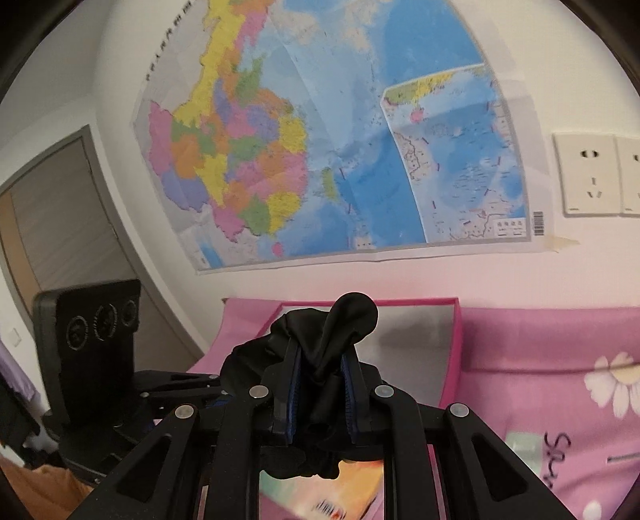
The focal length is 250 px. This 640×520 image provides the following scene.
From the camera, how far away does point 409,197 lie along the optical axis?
10.22 inches

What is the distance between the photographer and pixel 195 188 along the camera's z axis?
497mm

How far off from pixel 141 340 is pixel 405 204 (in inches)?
59.95

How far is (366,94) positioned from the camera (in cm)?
20.7

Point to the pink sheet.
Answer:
[540,360]

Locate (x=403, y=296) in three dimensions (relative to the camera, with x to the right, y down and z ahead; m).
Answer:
(0.119, 0.022, 0.354)

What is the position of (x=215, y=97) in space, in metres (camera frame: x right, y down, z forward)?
(-0.181, -0.313, 0.304)

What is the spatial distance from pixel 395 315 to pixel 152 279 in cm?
144.2

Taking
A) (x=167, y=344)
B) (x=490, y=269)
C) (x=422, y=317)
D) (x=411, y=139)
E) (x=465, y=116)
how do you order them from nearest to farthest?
(x=465, y=116), (x=411, y=139), (x=490, y=269), (x=422, y=317), (x=167, y=344)

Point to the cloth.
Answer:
(332, 352)

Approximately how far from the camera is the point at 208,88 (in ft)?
0.974

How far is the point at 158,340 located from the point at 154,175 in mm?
1055

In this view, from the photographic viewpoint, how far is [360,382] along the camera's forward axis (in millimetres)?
75

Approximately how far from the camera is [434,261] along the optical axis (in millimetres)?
291

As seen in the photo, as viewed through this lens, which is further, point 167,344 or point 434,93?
point 167,344

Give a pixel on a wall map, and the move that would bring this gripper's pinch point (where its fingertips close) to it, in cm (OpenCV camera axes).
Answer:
[340,140], offset (2.1, -20.3, 13.1)

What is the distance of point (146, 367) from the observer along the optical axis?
1144mm

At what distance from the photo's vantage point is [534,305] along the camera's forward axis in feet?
0.750

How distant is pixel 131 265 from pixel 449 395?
1.561 metres
